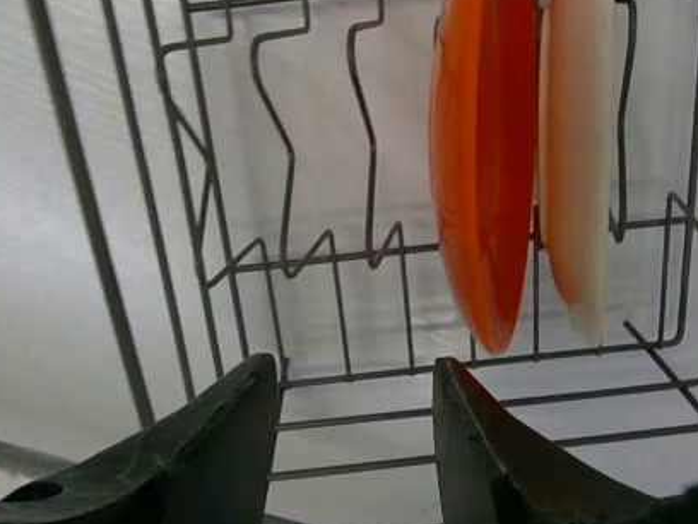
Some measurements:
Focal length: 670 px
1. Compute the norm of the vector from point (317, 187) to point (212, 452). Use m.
Best guess: 0.221 m.
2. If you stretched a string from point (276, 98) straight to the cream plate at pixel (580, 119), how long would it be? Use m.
Looks like 0.158 m.
